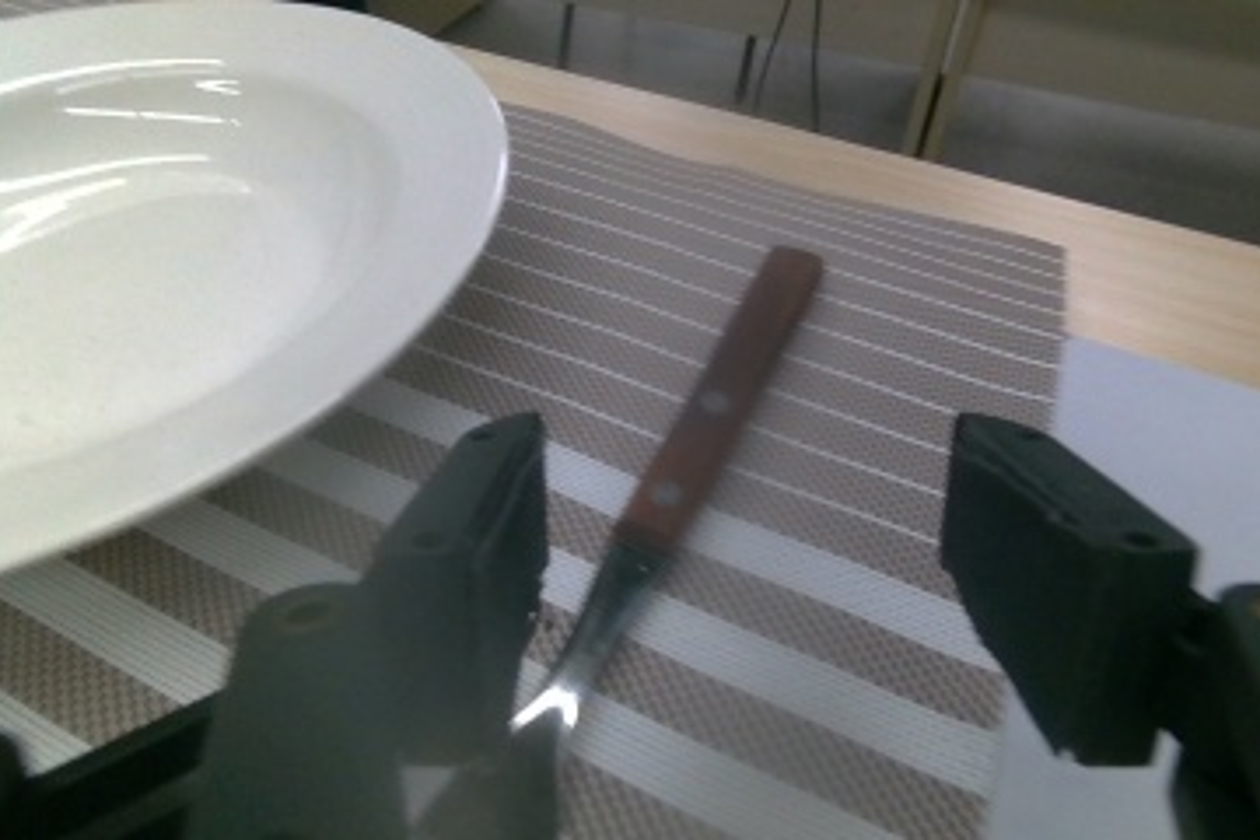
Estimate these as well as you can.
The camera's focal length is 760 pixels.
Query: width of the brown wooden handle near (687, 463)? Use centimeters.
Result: The estimated width of the brown wooden handle near (687, 463) is 1.4 centimeters.
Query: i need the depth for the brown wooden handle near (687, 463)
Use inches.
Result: The brown wooden handle near (687, 463) lies at roughly 6.4 inches from the camera.
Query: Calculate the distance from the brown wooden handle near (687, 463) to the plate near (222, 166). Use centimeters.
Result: From the brown wooden handle near (687, 463) to the plate near (222, 166) it is 16.8 centimeters.
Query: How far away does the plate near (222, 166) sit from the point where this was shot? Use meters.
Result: The plate near (222, 166) appears at a camera distance of 0.219 meters.
